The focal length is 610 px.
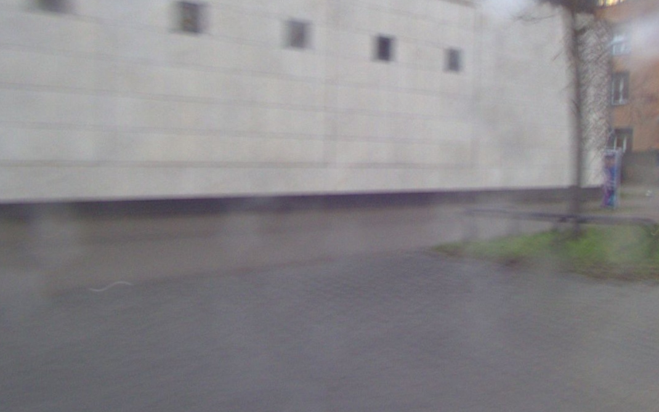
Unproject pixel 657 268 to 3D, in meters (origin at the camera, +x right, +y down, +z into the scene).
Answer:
(4.04, 0.74, 7.33)

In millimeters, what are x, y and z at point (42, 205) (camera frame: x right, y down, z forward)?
(-4759, -28, 10536)

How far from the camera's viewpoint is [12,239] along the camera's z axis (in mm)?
8216

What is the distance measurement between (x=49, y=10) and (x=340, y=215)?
243 inches

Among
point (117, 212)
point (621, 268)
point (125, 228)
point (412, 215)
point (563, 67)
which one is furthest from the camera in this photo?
point (563, 67)

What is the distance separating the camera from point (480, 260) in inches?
304

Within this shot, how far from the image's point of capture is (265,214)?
1188 centimetres

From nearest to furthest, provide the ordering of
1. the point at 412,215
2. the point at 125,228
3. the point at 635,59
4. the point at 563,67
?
the point at 125,228 → the point at 412,215 → the point at 563,67 → the point at 635,59

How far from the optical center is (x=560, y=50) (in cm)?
1816

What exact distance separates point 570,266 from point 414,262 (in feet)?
6.14

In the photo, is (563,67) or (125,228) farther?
(563,67)

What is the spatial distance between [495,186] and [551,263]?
9930 millimetres

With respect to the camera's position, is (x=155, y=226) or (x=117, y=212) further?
(x=117, y=212)

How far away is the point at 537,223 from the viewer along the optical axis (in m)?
11.5

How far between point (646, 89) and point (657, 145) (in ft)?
21.7

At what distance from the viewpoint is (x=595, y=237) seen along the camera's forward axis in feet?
28.0

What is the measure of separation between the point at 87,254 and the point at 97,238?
1.19 meters

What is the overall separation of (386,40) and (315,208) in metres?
4.25

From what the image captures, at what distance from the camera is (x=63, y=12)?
34.2 feet

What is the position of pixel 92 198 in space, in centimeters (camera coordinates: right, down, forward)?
(-410, -14, 1094)

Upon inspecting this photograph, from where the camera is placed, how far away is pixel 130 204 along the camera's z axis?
11.3 meters

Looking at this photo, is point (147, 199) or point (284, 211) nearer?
point (147, 199)

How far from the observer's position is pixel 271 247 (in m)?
8.29
